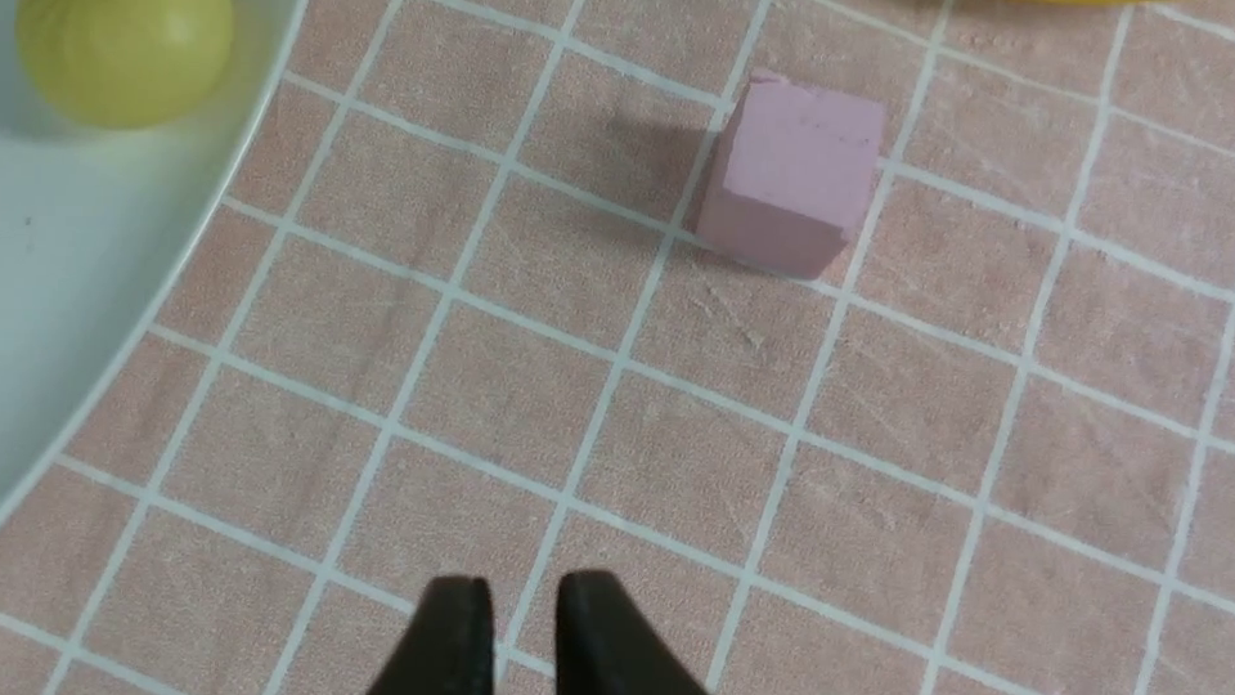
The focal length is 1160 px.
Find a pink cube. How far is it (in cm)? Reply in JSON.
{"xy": [798, 151], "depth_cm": 28.3}
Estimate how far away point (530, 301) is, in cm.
30.8
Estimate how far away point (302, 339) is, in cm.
30.4
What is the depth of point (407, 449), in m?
0.296
